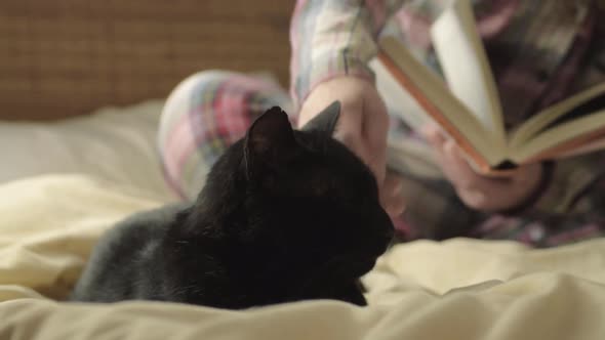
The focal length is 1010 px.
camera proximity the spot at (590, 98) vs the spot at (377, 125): The spot at (377, 125).
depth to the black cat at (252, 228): 77.5 cm.
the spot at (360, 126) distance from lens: 89.5 cm.
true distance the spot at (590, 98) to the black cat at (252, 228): 48.7 cm.
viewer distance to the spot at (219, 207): 78.4 cm.
